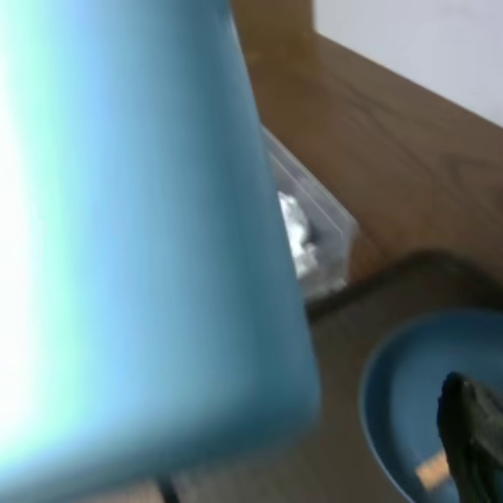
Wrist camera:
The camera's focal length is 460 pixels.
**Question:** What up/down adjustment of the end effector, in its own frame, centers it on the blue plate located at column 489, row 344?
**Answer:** down 18.8 cm

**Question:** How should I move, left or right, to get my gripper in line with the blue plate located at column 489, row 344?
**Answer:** right

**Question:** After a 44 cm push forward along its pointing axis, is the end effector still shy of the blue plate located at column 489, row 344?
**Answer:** no

